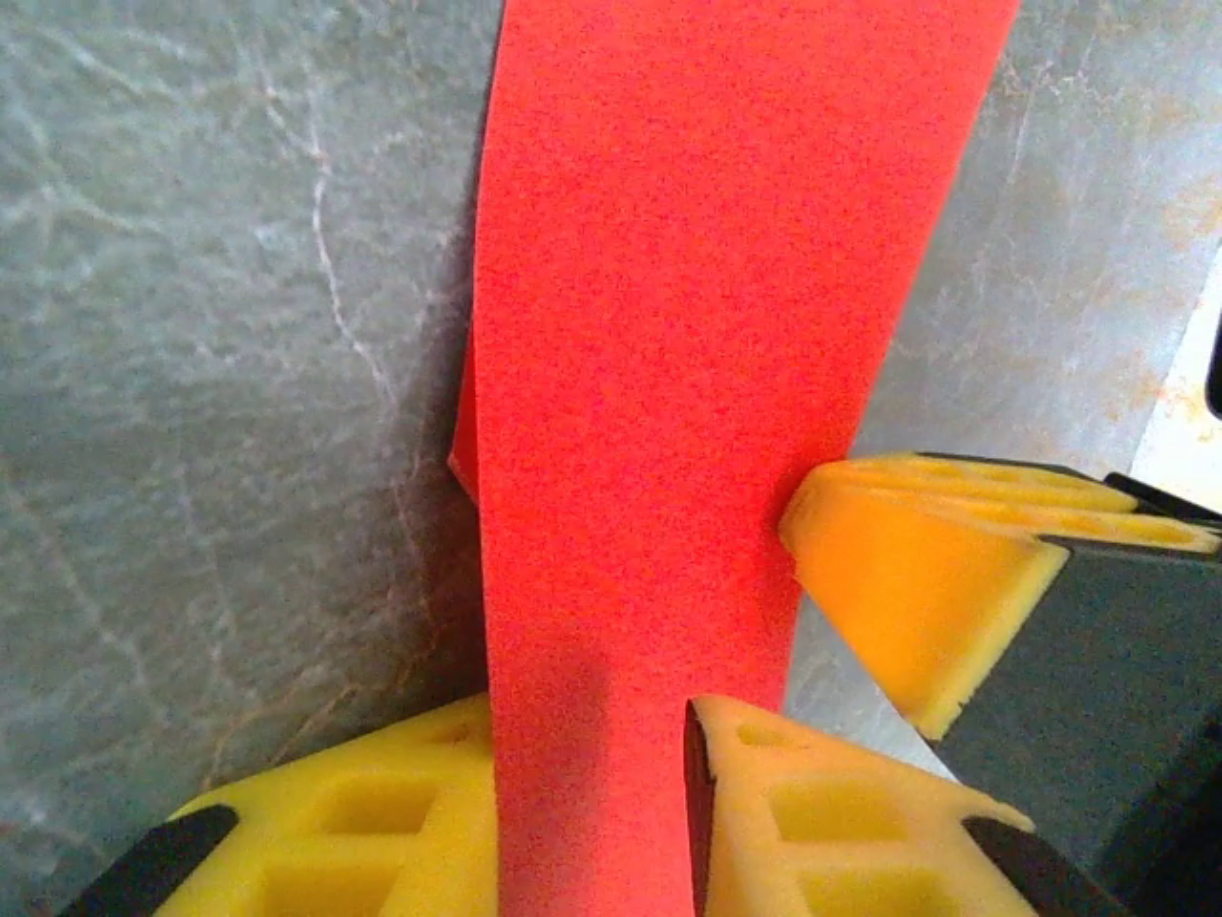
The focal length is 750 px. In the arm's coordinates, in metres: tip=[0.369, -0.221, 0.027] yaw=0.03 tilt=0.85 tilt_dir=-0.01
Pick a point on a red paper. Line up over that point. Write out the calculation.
Red paper: at (715, 182)
Where the gripper would land: (563, 706)
Offset right in the image ≈ 0.033 m
Offset up in the image ≈ 0.061 m
Image right, in the arm's axes = (cos(yaw), sin(yaw)) = (cos(0.03), sin(0.03)) = (1.000, 0.030)
Image up, in the arm's axes = (-sin(yaw), cos(yaw)) = (-0.030, 1.000)
Move = offset right × image right + offset up × image up = 0.033 × (1.000, 0.030) + 0.061 × (-0.030, 1.000) = (0.031, 0.062) m
New position = tip + move = (0.369, -0.221) + (0.031, 0.062) = (0.400, -0.159) m
Length of the move = √(0.031² + 0.062²) = 0.069 m
Lined up already (within 0.02 m)? 0.069 ≥ 0.02, so no
